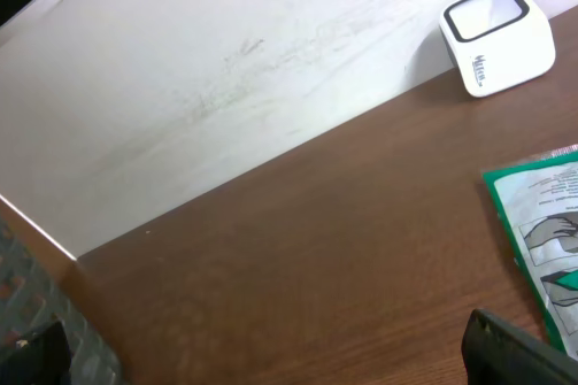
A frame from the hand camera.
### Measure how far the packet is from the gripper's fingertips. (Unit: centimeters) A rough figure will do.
28 cm

